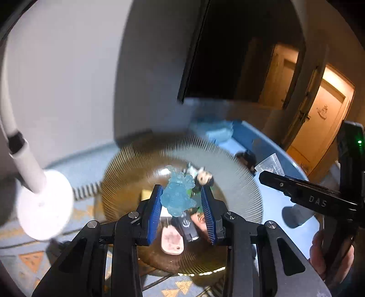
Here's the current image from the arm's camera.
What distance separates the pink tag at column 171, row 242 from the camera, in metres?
0.175 m

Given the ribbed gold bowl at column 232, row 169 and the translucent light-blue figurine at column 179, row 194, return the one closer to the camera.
the translucent light-blue figurine

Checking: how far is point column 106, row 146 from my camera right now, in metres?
0.302 m

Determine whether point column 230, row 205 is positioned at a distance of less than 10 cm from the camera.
no

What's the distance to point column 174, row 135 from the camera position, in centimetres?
29.5 cm

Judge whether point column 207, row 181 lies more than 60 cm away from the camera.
no

